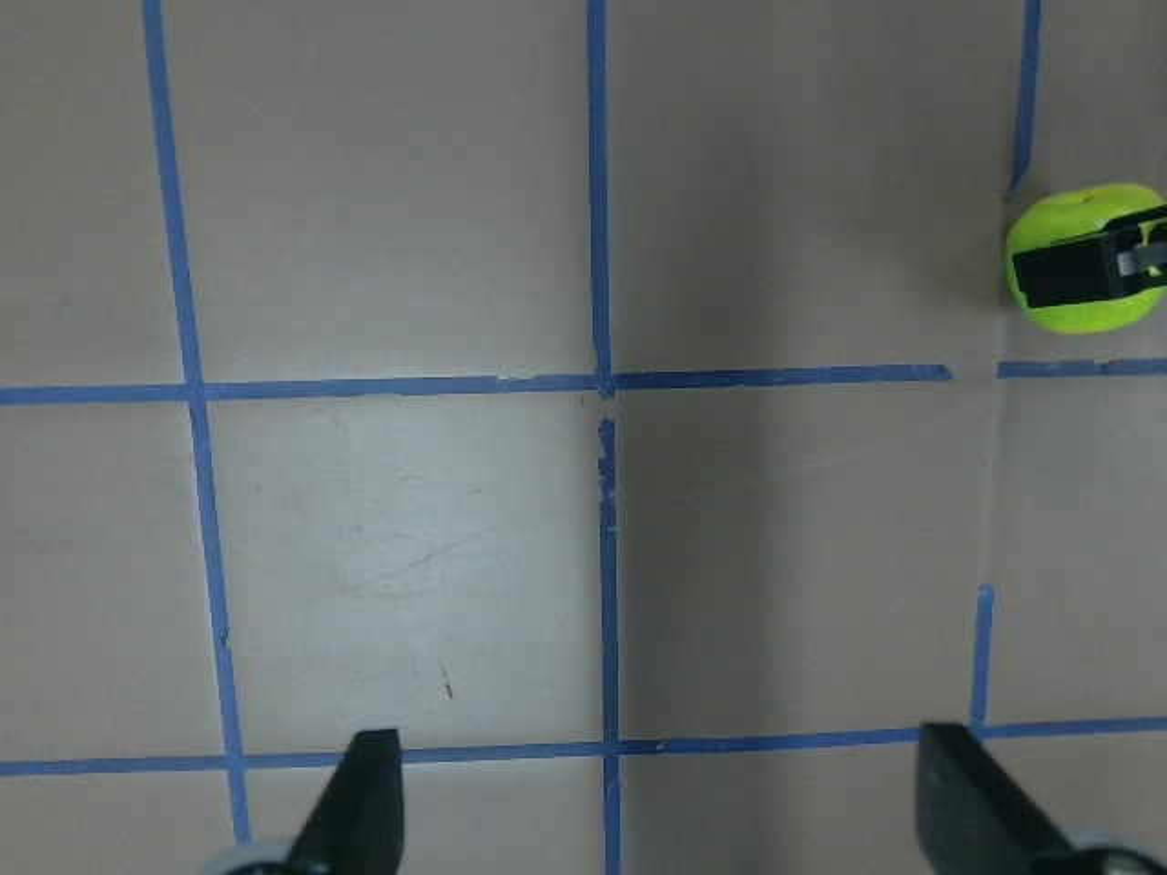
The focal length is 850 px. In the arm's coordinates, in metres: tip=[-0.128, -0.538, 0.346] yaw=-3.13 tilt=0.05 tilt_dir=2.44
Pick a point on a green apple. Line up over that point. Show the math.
Green apple: pixel (1071, 214)
Spot straight below the gripper: (588, 449)
Error right in the image: about 0.251 m
Error up in the image: about 0.126 m
Image right, in the arm's axes = (cos(yaw), sin(yaw)) = (cos(-3.13), sin(-3.13)) = (-1.000, -0.012)
Image up, in the arm's axes = (-sin(yaw), cos(yaw)) = (0.012, -1.000)
Move = error right * image right + error up * image up = 0.251 * (-1.000, -0.012) + 0.126 * (0.012, -1.000) = (-0.249, -0.129) m
New position = tip + move = (-0.128, -0.538) + (-0.249, -0.129) = (-0.377, -0.667) m
Length of the move = sqrt((-0.249)^2 + (-0.129)^2) = 0.280 m
Lined up before moving (within 0.02 m)? 0.280 >= 0.02, so no
